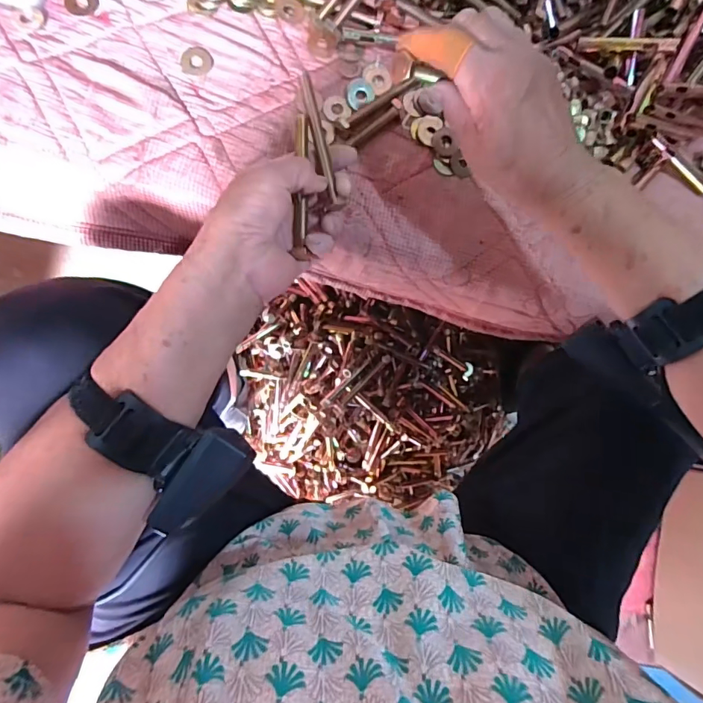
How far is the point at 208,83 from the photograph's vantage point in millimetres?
364

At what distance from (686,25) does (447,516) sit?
505 mm

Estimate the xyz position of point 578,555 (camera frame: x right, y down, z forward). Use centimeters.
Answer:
(22.7, 20.4, 43.9)

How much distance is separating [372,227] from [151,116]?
7.71 inches

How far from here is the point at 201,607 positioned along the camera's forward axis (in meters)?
0.27

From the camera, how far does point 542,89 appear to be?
0.27 metres

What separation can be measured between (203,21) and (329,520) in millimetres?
441

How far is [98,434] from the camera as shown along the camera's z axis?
0.25m

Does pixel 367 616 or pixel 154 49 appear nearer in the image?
pixel 367 616

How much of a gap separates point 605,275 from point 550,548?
308 millimetres

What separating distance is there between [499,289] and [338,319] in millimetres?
347

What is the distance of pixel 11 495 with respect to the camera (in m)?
0.24

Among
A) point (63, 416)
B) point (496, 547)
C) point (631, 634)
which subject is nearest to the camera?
point (63, 416)

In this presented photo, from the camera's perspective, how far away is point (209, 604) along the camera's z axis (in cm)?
26.8

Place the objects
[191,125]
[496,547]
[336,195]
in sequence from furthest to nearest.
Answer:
[496,547] > [191,125] > [336,195]

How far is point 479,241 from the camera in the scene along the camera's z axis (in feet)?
1.27

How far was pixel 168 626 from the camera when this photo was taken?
0.27 metres

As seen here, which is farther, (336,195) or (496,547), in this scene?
(496,547)

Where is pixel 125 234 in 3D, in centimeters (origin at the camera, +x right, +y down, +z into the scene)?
(-20.5, -10.6, 39.8)

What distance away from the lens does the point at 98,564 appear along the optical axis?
0.26 meters

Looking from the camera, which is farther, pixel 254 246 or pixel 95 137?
pixel 95 137

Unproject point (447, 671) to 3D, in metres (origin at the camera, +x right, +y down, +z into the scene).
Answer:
(0.053, 0.175, 0.240)

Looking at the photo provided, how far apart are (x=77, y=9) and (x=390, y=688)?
20.67 inches
